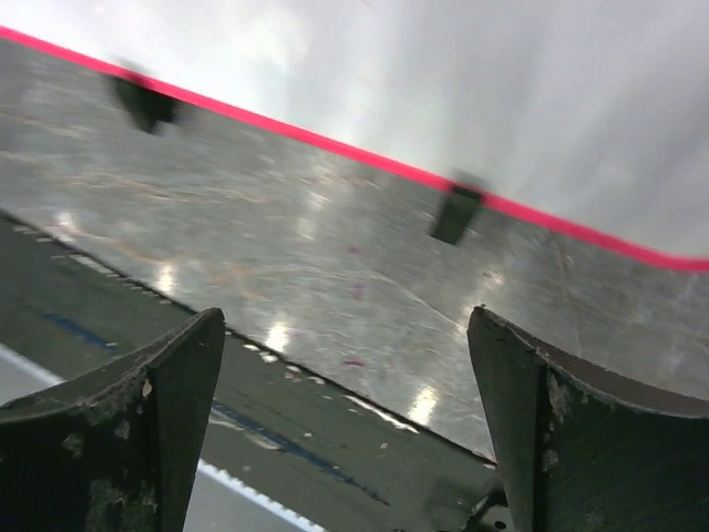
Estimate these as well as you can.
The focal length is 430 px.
### depth from camera for point (16, 163)
[inches]
About 10.4 in

### between point (649, 438) and point (307, 150) which is further from camera
Point (307, 150)

### Tell me how far into the scene point (274, 140) sits, measured from the camera. [inches]
About 8.1 in

### Range to point (606, 377), in inches?
About 3.4 in

### Depth to point (332, 469), please. [inches]
About 10.7 in

### Depth to point (554, 448), please. [inches]
About 3.5 in

